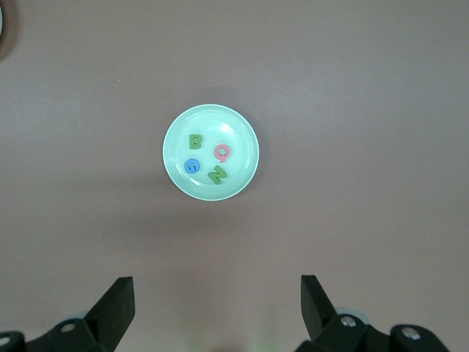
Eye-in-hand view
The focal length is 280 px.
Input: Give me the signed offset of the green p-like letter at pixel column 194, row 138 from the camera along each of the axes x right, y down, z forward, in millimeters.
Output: (-88, -81, 599)
